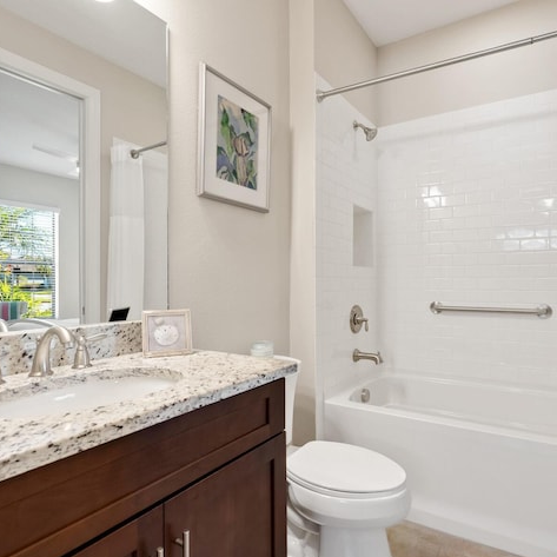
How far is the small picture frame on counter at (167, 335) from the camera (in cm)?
127.4
